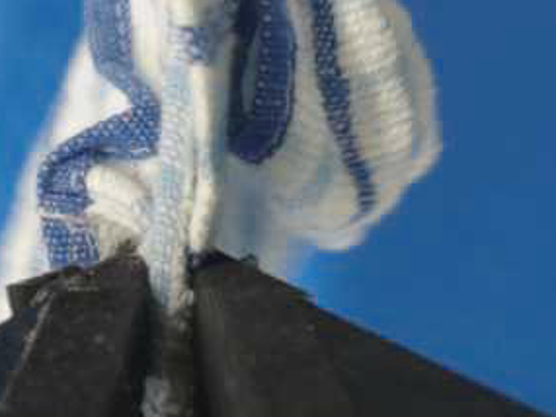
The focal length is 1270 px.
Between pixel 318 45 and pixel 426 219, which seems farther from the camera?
pixel 426 219

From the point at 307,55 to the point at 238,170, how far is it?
0.64 inches

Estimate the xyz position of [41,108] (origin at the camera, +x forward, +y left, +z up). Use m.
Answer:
(0.312, 0.058, 0.025)

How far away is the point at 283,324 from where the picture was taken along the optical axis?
112 millimetres

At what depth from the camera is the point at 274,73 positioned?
155 millimetres

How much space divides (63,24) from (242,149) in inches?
6.66

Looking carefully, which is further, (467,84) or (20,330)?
(467,84)

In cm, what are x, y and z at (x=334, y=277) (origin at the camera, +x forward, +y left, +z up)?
(30.9, -1.4, -1.7)

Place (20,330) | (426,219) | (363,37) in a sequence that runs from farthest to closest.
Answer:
1. (426,219)
2. (363,37)
3. (20,330)

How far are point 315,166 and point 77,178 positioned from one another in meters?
0.030

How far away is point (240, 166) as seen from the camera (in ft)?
0.515

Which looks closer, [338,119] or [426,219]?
[338,119]

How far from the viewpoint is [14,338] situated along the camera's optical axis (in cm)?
10.8

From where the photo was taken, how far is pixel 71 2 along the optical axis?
1.031 feet

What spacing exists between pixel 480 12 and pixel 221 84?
184mm

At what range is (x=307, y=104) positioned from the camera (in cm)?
15.8

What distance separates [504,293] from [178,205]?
0.622 feet

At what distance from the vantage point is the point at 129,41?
15.3 cm

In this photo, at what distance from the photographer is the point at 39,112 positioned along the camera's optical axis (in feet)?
1.022

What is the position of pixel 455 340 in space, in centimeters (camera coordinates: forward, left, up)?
(31.5, -4.3, -3.2)

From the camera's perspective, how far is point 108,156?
0.155 m

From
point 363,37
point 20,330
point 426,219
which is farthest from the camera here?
point 426,219
